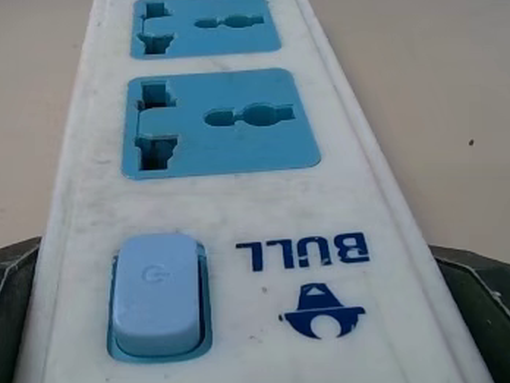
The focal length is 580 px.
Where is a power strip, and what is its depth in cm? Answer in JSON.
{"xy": [248, 330], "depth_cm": 7.0}
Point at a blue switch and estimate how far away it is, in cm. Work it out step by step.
Position in the image: (156, 313)
Opposite edges: (113, 297), (201, 297)
Size in the image = 201 - 113 = 88 px
Real size ≈ 1.1 cm
Distance from the camera = focal length × real size / size in the image = 580 × 1.1 / 88 = 7.2 cm
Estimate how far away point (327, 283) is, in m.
0.074
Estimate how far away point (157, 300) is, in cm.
7.1
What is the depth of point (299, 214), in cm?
8.4
